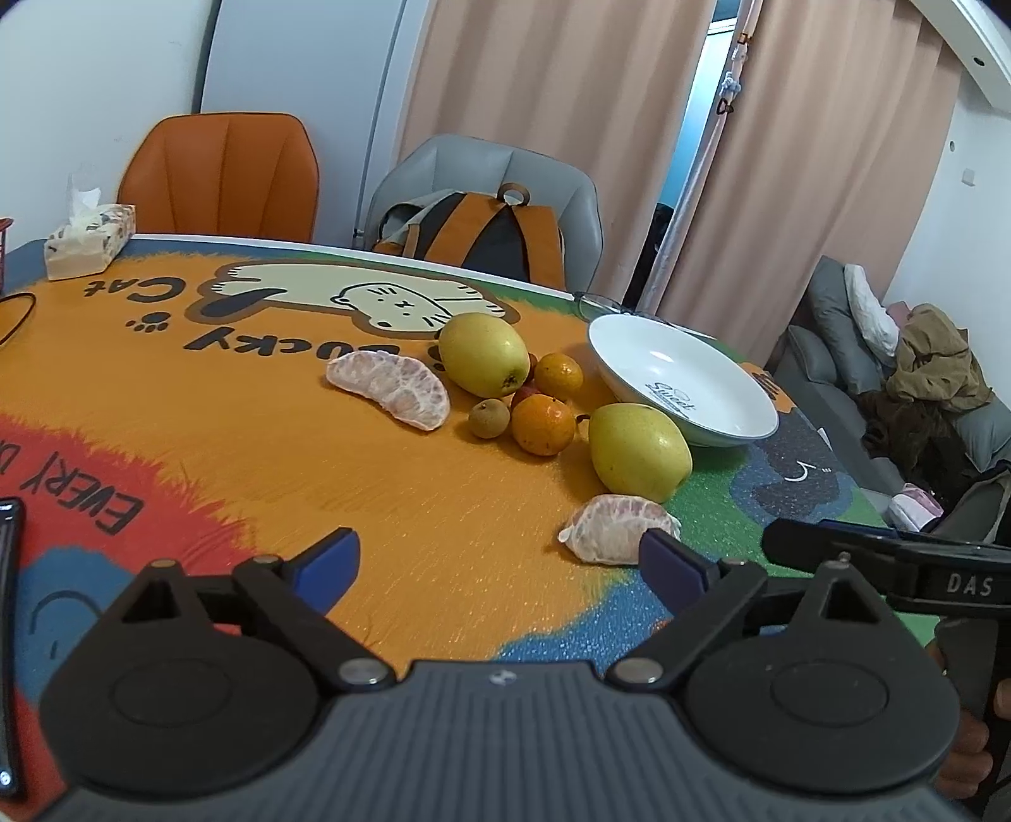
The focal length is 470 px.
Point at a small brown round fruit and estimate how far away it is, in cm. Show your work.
Location: (490, 418)
Endpoints: (468, 419), (509, 419)
Span in pixels = 509 − 468 = 41 px
Real span ≈ 2.7 cm
Distance from the camera = focal length × real span ÷ span in pixels = 470 × 2.7 ÷ 41 = 31.0 cm
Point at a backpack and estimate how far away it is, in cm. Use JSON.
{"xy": [465, 229], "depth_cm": 79.6}
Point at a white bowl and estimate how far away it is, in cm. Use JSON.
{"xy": [654, 363], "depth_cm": 47.9}
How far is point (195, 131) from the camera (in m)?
0.74
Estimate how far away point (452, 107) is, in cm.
130.0
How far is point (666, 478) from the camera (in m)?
0.28
